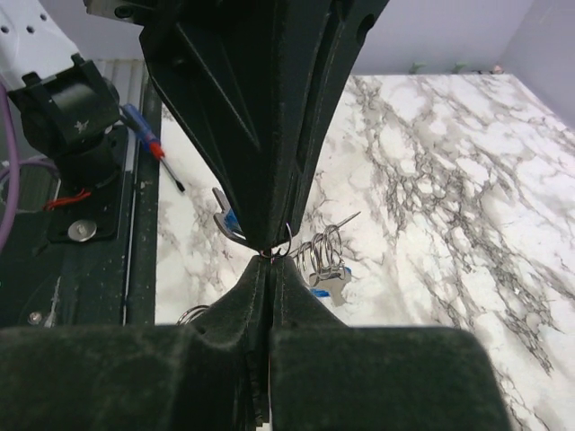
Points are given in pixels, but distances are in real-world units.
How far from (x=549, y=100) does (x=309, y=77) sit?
77.7cm

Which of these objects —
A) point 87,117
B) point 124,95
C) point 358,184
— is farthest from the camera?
point 124,95

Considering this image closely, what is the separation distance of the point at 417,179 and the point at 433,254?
128 millimetres

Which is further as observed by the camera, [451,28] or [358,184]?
[451,28]

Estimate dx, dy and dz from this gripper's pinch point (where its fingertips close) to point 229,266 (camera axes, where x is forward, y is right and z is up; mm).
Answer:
(239, -61, -33)

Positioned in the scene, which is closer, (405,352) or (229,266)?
(405,352)

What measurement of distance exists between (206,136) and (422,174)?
1.454ft

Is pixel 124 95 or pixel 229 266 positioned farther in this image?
pixel 124 95

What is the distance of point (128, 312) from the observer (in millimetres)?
349

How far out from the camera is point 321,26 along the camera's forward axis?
98 mm

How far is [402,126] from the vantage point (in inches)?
22.78

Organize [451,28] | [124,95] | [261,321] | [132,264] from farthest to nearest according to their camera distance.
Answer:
[451,28], [124,95], [132,264], [261,321]

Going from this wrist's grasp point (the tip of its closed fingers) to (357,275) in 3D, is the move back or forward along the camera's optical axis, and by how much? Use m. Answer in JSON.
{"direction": "forward", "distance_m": 0.246}

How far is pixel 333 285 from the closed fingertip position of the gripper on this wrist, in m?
0.245

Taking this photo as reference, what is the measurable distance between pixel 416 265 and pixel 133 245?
32.7cm

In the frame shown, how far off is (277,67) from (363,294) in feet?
1.053

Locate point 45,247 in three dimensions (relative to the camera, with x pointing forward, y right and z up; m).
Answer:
(0.377, -0.265, -0.032)

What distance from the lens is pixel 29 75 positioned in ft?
1.003

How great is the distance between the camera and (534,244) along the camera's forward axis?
44.8 centimetres

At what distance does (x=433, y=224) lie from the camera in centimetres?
45.3

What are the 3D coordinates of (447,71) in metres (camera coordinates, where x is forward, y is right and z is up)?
(0.769, 0.347, 0.324)

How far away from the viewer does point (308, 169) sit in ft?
0.408

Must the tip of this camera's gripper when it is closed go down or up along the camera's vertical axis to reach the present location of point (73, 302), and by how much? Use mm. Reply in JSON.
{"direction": "down", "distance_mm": 64}

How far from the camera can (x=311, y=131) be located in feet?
0.382

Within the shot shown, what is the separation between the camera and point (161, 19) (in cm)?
11.2

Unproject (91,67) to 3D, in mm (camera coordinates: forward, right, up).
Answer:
(341, -195, 147)

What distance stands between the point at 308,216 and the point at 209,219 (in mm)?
121
